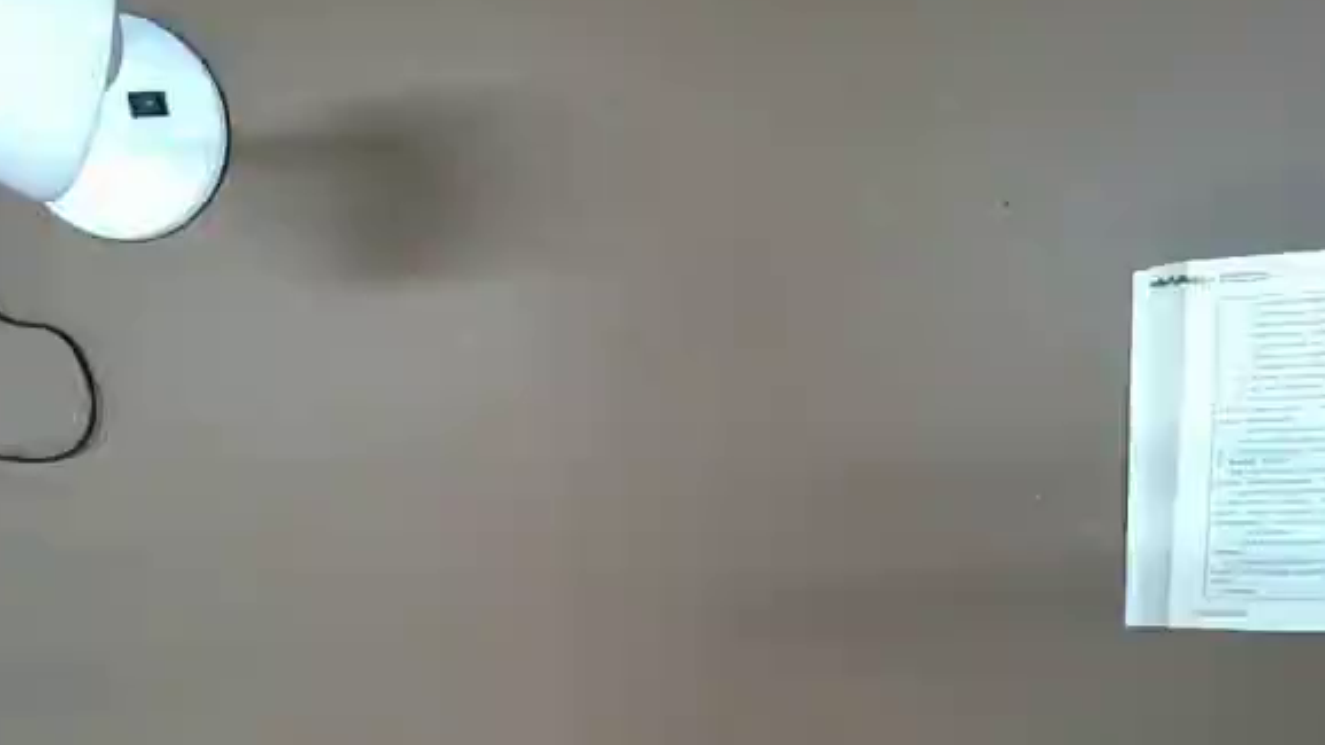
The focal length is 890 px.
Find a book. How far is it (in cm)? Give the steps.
Pixel: (1243, 386)
Edges: (1241, 260), (1241, 629)
Span in the image = 629 - 260 = 369 px
Actual span ≈ 23.7 cm
Depth = focal length · actual span / span in the image = 890 · 23.7 / 369 = 57.2 cm
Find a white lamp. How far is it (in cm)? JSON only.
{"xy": [69, 99], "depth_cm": 31.2}
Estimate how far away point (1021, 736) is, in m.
0.620
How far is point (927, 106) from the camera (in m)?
0.564
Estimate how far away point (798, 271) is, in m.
0.581
